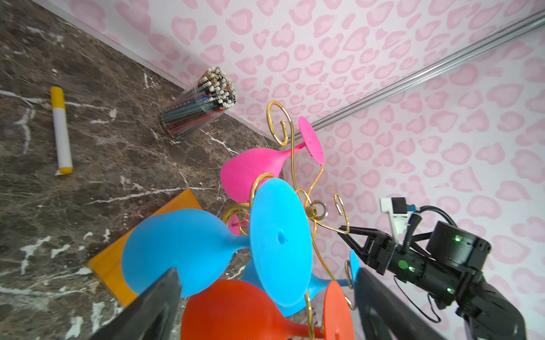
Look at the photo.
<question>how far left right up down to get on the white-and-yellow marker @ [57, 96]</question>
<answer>33.9 cm to the left, then 4.9 cm up</answer>
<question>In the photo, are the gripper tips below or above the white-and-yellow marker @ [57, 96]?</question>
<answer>below</answer>
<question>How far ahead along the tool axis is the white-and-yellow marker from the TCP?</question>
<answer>around 27.6 cm</answer>
